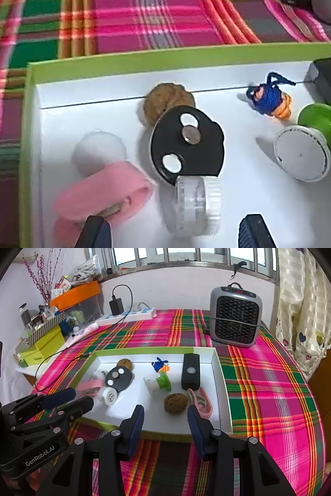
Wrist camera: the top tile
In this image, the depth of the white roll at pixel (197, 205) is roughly 6.2 in.
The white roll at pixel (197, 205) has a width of 0.8 in.
